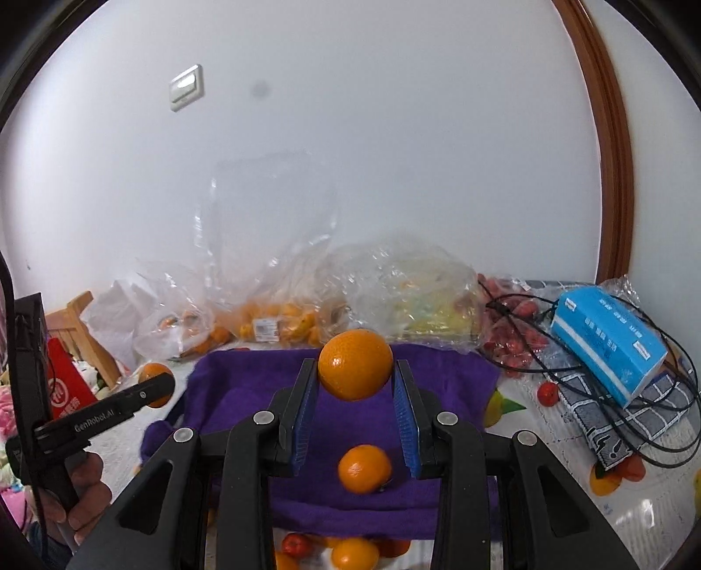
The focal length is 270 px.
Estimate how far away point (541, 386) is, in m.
0.228
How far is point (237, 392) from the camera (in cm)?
32.2
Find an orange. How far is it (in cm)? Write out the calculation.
Location: (356, 361)
Edge pixels: (329, 391), (382, 338)
Apparent size = sqrt((382 - 329)**2 + (391 - 338)**2) = 75 px
Physical size ~ 3.2 cm
Distance = focal length * physical size / apparent size = 270 * 3.2 / 75 = 11.5 cm
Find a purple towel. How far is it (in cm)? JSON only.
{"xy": [230, 384], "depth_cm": 33.5}
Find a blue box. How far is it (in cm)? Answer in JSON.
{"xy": [580, 319], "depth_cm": 22.9}
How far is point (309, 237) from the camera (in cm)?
29.7
